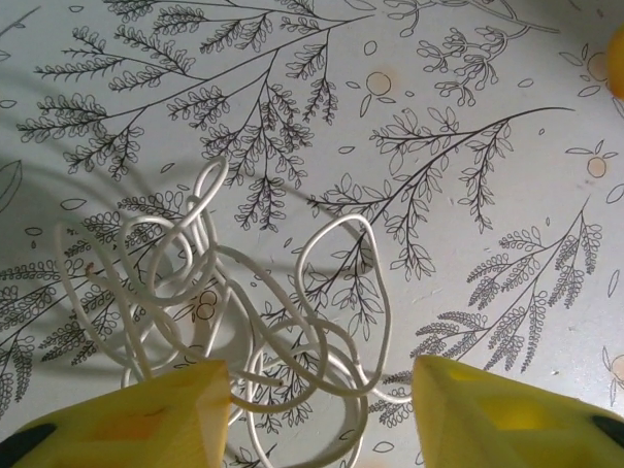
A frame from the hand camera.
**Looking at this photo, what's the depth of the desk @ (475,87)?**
14.7 centimetres

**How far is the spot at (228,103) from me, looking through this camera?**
13.2 centimetres

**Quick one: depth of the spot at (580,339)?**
13.9 centimetres

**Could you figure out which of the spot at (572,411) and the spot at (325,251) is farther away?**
the spot at (325,251)

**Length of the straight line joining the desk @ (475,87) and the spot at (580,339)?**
9.8 centimetres

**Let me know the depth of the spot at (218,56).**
13.3 centimetres

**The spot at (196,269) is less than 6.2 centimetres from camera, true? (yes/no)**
no

